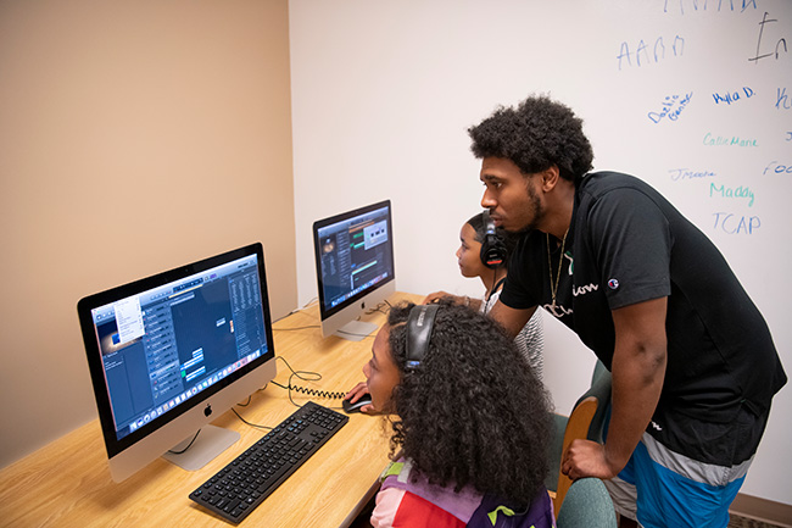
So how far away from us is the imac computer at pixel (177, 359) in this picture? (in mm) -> 1316 mm
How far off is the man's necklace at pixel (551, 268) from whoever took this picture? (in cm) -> 146.4 cm
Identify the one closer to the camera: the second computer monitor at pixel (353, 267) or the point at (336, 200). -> the second computer monitor at pixel (353, 267)
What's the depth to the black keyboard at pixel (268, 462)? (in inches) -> 53.5 in
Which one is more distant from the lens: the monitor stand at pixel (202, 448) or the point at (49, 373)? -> the point at (49, 373)
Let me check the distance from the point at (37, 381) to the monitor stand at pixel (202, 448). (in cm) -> 56.8 cm
